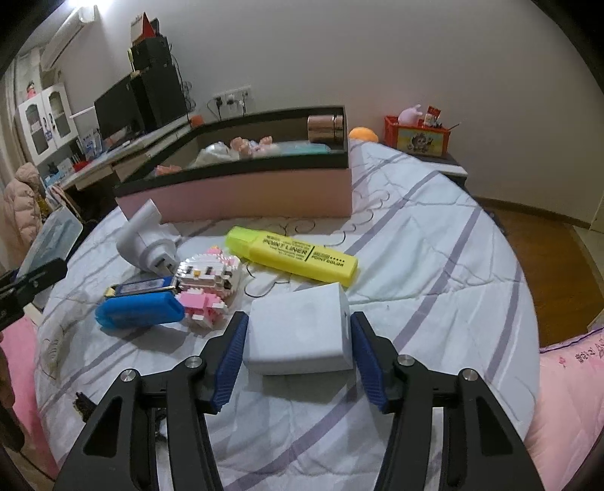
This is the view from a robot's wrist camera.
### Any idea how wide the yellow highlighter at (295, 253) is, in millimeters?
24 mm

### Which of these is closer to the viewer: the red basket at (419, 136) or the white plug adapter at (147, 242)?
The white plug adapter

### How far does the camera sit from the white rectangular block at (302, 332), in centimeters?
10.1 cm

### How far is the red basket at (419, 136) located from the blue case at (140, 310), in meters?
1.220 m

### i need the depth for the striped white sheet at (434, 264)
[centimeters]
14.2 cm

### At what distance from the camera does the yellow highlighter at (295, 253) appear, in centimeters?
15.4 cm

